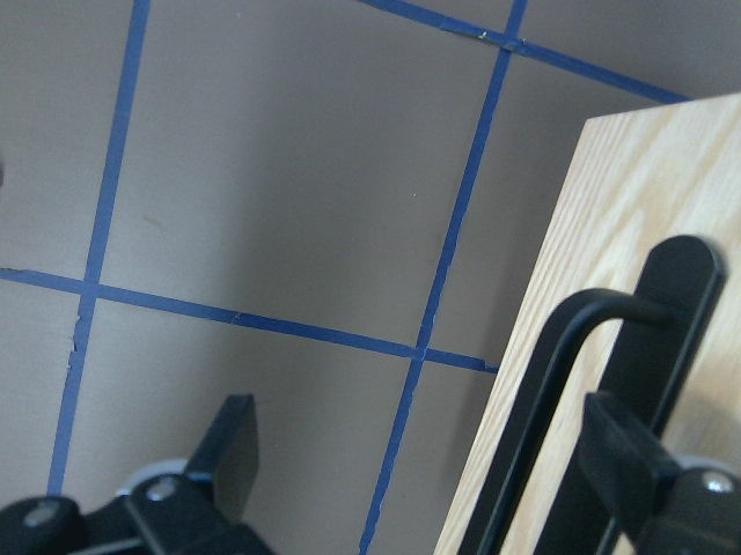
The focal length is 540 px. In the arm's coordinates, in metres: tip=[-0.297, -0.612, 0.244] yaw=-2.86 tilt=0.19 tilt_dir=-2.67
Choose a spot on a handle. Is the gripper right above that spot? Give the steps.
Handle: at (556, 382)
Where the gripper would land: (341, 273)
Error right in the image ~ 0.034 m
Error up in the image ~ 0.012 m, after correcting for the viewing angle (in raw pixels, the point is below the landing spot)
Image right, in the arm's axes = (cos(yaw), sin(yaw)) = (cos(-2.86), sin(-2.86)) = (-0.961, -0.278)
Image up, in the arm's axes = (-sin(yaw), cos(yaw)) = (0.278, -0.961)
Move = error right * image right + error up * image up = 0.034 * (-0.961, -0.278) + 0.012 * (0.278, -0.961) = (-0.029, -0.021) m
Target = tip + move = (-0.297, -0.612) + (-0.029, -0.021) = (-0.326, -0.633) m
Length of the move = sqrt((-0.029)**2 + (-0.021)**2) = 0.036 m
Lined up (within 0.02 m)? 0.036 >= 0.02, so no
